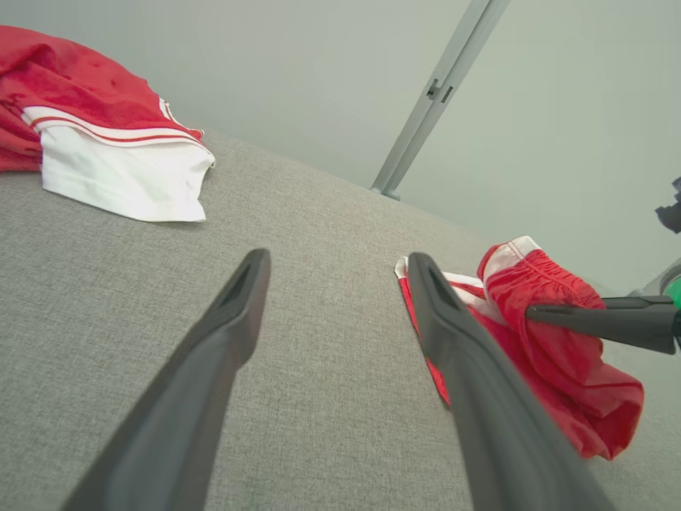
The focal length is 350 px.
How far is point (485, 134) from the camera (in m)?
0.743
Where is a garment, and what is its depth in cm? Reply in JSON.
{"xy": [588, 394], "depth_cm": 23.0}
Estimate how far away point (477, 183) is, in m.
0.816
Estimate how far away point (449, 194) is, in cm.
83.1
